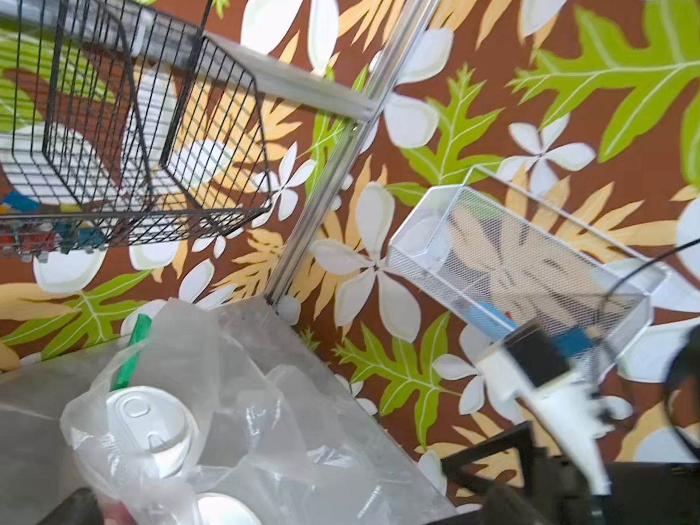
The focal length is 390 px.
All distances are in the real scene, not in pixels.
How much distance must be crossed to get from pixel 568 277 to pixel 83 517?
1.959 feet

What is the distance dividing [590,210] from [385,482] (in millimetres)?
450

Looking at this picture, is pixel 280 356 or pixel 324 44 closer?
pixel 324 44

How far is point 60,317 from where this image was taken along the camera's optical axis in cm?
43.4

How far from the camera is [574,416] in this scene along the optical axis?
0.807ft

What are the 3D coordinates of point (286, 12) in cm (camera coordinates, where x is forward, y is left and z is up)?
(44.4, 7.4, 25.8)

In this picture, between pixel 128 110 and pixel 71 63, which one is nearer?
pixel 71 63

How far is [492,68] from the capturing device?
1.936 feet

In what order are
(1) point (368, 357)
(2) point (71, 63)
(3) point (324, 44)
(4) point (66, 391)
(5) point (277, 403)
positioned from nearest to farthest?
(5) point (277, 403)
(2) point (71, 63)
(4) point (66, 391)
(3) point (324, 44)
(1) point (368, 357)

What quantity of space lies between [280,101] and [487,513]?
20.04 inches

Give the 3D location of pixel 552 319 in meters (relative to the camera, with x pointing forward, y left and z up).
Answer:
(0.579, -0.270, -0.076)

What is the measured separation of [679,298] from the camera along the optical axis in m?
0.514

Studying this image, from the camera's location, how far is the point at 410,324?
0.691m

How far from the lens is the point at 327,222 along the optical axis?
2.487ft

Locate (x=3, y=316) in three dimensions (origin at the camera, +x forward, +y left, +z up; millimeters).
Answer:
(371, 384, -55)

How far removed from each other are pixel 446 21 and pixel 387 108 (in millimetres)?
133

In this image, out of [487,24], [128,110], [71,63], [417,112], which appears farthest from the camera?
[417,112]

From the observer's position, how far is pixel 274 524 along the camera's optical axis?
0.817 feet

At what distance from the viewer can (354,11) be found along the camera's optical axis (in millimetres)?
534

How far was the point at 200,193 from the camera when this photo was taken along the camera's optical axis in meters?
0.504

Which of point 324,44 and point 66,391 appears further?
point 324,44

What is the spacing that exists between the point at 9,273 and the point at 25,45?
0.708ft

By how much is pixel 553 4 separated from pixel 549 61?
0.201 feet
